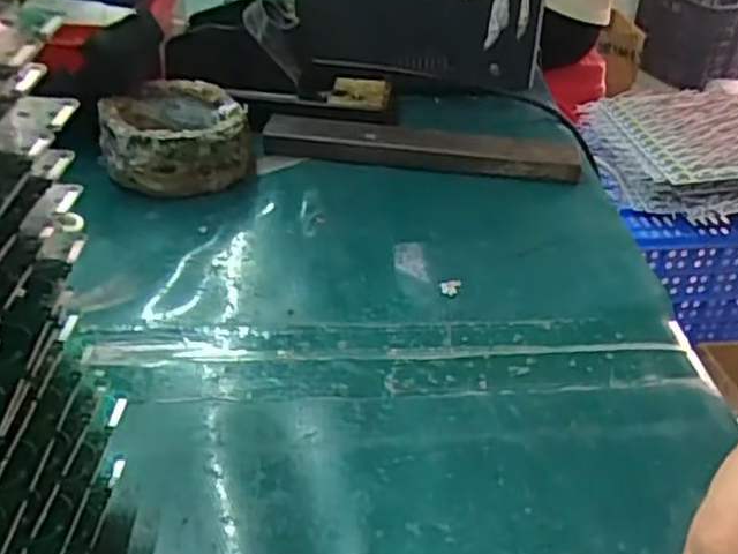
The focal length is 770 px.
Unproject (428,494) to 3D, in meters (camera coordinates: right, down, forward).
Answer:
(0.023, 0.084, 0.300)

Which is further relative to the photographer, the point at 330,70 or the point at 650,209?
the point at 650,209

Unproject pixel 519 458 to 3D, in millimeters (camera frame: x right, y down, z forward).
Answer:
(62, 75, 313)

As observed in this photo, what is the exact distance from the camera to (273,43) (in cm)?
50.9

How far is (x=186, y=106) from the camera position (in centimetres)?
50.9

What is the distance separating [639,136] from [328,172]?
78.5 centimetres

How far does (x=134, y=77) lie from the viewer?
490 millimetres

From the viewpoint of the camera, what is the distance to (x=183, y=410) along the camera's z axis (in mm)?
333

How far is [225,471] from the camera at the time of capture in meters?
0.30

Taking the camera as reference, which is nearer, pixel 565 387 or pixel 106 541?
pixel 106 541

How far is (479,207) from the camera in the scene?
1.545ft

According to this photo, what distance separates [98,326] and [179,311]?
3.6 cm

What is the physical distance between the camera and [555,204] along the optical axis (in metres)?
0.48

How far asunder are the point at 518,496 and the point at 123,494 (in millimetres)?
148

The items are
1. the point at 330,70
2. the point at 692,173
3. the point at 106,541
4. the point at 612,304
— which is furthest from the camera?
the point at 692,173

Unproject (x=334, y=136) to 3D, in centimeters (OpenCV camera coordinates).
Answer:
(-2.2, -9.1, 51.0)

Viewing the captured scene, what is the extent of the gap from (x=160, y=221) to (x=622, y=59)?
6.678 feet

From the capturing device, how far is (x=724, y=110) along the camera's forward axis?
1.17m

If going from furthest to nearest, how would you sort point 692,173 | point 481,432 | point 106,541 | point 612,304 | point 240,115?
point 692,173 > point 240,115 > point 612,304 > point 481,432 > point 106,541

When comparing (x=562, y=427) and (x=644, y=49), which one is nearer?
(x=562, y=427)

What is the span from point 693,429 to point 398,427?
128mm

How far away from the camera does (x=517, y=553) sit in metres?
0.28

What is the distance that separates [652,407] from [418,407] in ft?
0.35
